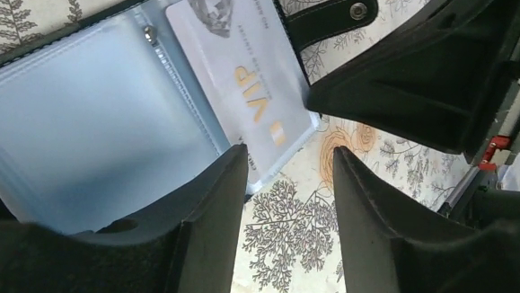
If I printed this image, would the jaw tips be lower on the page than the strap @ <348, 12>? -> yes
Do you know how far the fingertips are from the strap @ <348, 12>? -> about 10.0 cm
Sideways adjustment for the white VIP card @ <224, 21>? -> 3.0 cm to the left
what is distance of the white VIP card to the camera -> about 17.2 cm
